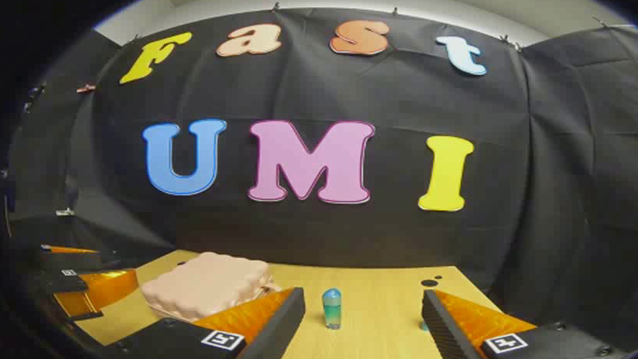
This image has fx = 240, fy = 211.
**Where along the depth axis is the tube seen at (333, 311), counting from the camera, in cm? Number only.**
38.7

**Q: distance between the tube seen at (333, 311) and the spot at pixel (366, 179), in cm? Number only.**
41.9

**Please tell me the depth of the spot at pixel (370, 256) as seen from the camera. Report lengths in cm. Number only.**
71.6

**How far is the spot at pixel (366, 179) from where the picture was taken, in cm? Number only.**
67.0

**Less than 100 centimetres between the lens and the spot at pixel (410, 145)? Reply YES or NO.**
YES

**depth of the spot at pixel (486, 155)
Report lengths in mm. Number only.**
623

